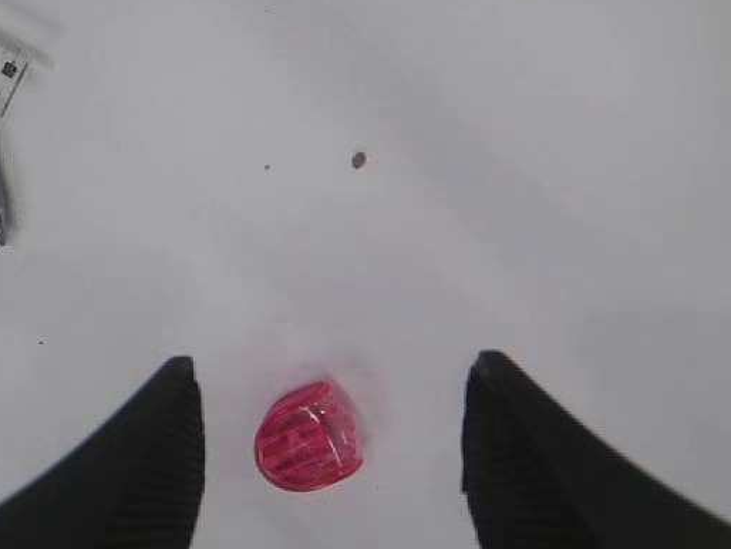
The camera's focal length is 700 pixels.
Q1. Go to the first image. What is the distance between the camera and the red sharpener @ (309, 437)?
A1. ~27.8 centimeters

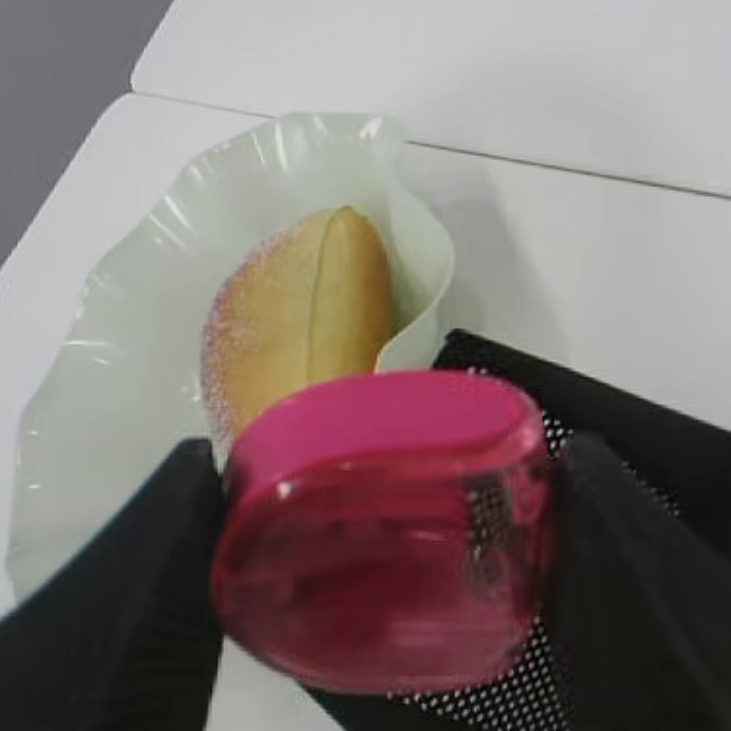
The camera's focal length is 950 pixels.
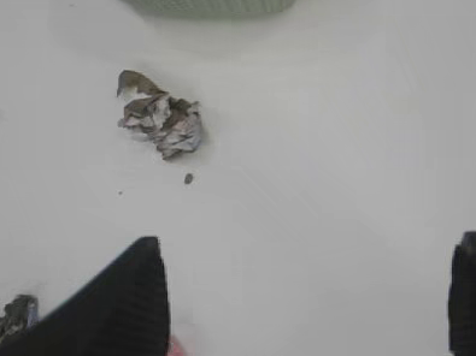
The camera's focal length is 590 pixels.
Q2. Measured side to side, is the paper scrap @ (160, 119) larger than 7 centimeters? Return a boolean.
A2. False

